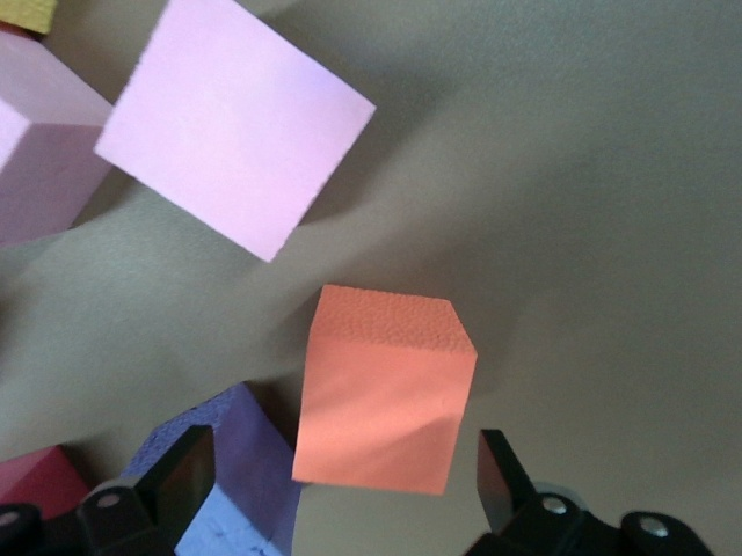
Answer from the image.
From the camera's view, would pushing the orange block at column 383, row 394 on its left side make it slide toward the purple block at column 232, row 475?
no
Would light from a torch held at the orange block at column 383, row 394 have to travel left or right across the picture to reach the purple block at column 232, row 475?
left
